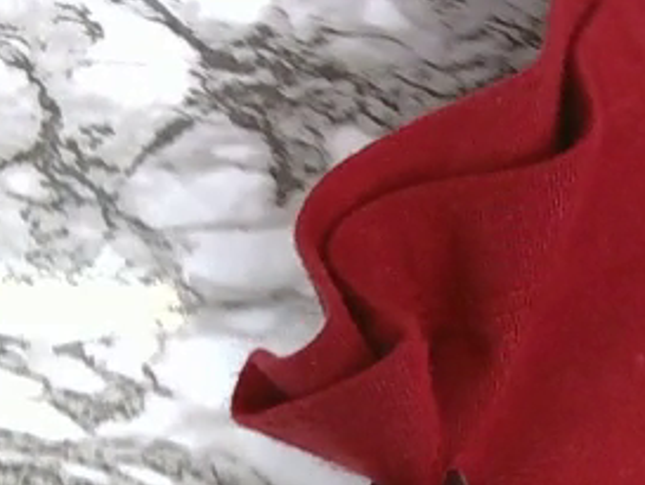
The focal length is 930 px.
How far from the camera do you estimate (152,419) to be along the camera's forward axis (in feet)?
0.630

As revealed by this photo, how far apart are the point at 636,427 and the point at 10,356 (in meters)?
0.127

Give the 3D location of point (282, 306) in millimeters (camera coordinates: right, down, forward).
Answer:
(-8, 13, 185)

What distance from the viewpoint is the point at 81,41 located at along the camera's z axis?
170mm

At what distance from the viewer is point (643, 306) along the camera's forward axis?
182mm

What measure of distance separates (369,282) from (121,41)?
5.9cm

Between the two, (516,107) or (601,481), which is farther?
(601,481)

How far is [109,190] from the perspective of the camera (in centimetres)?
17.8

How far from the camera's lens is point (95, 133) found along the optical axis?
0.573 ft

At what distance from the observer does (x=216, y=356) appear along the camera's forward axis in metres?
0.188

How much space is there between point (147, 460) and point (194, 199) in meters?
0.057

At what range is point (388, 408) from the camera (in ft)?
0.448

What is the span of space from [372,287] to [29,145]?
0.065 metres

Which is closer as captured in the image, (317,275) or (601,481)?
(317,275)

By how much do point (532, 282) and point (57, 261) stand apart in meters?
0.089

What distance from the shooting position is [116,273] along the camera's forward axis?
0.183m

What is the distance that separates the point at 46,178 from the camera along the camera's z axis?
0.177 m

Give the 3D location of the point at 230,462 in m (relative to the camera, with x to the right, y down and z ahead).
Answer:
(-0.019, 0.046, 0.196)

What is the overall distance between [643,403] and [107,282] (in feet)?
0.363

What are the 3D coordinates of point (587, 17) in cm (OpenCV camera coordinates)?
(4.7, -3.9, 16.4)
